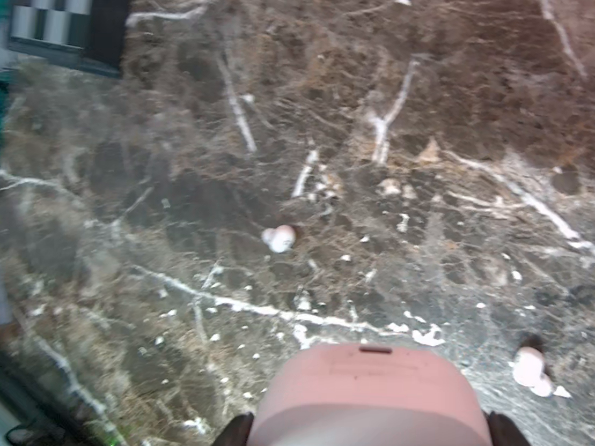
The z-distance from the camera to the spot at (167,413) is 37.1 centimeters.
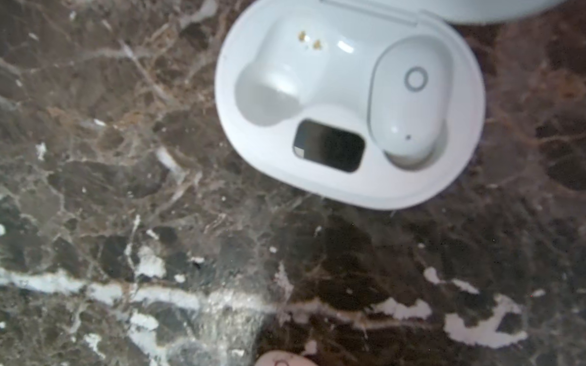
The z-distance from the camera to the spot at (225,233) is 9.9 centimeters.
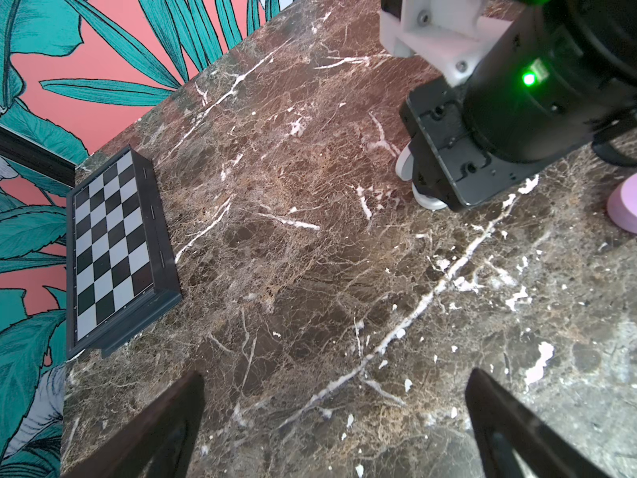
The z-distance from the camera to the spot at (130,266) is 32.5 centimeters.
